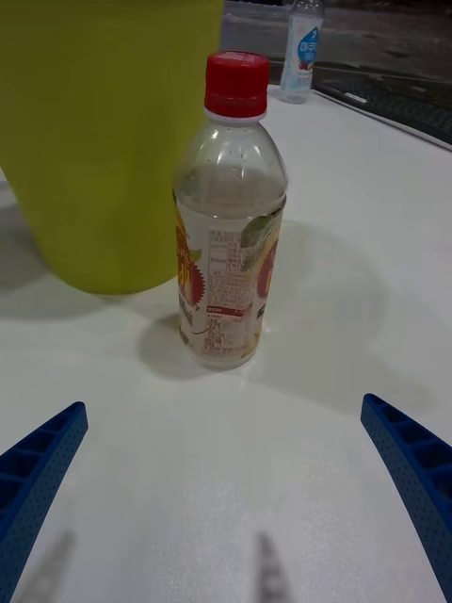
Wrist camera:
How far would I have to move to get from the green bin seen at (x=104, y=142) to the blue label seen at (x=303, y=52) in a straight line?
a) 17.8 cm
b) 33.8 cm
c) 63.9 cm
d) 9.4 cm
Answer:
c) 63.9 cm
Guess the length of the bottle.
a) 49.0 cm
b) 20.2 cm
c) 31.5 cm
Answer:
b) 20.2 cm
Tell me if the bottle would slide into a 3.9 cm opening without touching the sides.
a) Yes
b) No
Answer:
b) No
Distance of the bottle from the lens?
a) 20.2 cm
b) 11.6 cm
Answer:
a) 20.2 cm
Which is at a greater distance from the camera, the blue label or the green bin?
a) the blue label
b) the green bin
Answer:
a) the blue label
